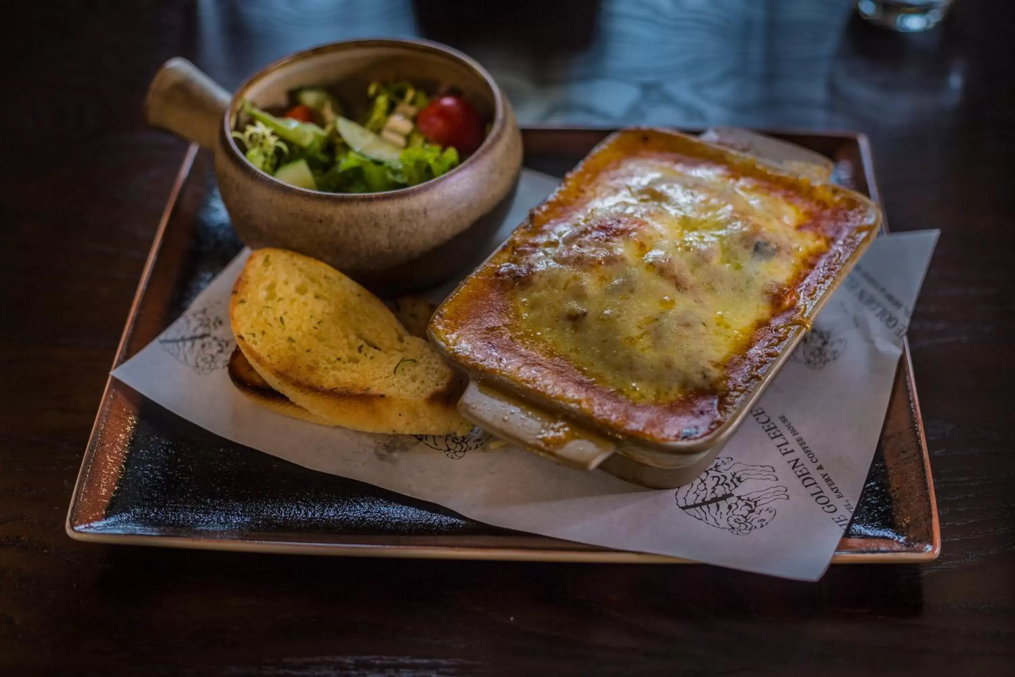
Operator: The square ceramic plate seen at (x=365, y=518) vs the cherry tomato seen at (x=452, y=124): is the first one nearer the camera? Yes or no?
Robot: Yes
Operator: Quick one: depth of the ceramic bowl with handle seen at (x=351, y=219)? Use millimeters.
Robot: About 470 millimeters
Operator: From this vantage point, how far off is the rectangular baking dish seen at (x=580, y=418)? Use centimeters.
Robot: About 40.9 centimeters
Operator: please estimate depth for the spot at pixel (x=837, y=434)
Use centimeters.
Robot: About 45.5 centimeters
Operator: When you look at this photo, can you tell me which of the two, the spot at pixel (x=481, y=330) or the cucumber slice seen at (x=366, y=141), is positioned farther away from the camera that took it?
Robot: The cucumber slice seen at (x=366, y=141)
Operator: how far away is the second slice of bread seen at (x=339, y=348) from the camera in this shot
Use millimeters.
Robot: About 470 millimeters
